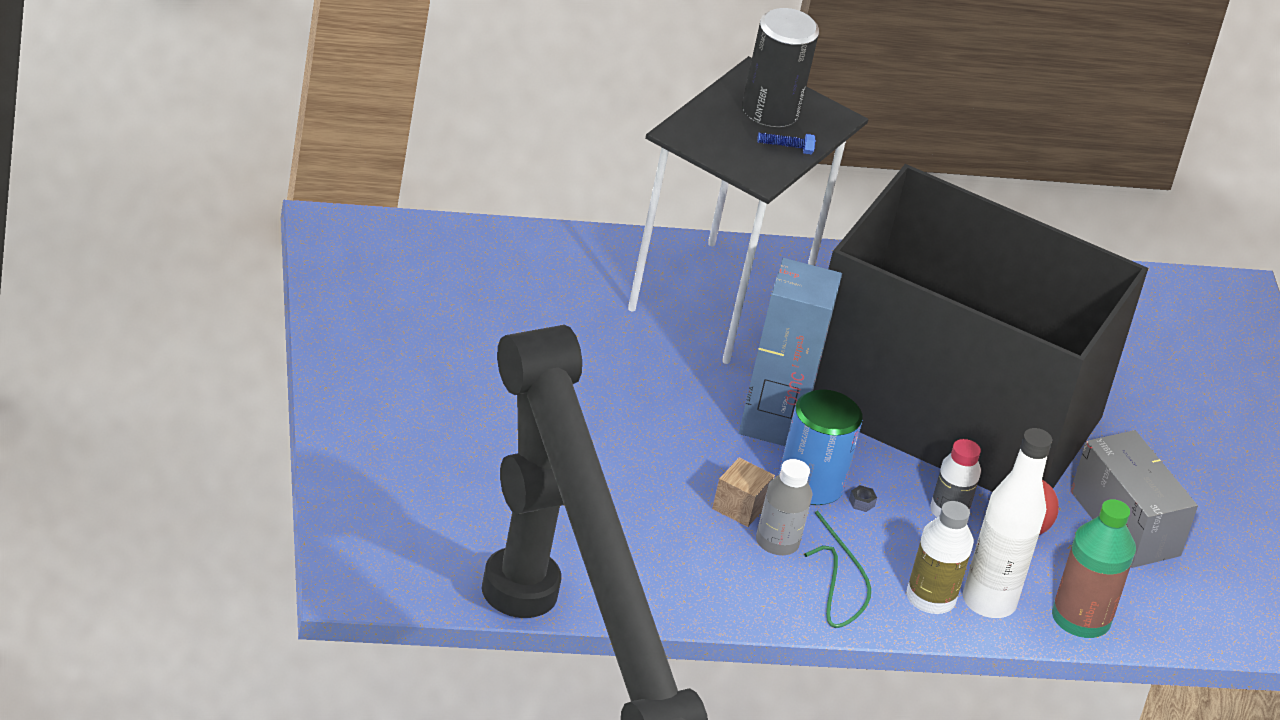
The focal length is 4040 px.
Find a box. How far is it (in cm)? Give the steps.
Pixel: (1140, 490)
Edges: (1088, 441), (1180, 555)
Span in pixels = sqrt((1180 - 1088)^2 + (555 - 441)^2) = 146 px
Actual span ≈ 16.1 cm
Depth = focal length * actual span / span in pixels = 4040 * 16.1 / 146 = 445.5 cm
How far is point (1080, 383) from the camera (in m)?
4.369
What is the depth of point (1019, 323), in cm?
458.4
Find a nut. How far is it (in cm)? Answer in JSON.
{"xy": [866, 500], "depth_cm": 440.7}
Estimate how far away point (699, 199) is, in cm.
628.6
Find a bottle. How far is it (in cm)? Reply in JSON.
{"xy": [785, 509], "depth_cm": 429.4}
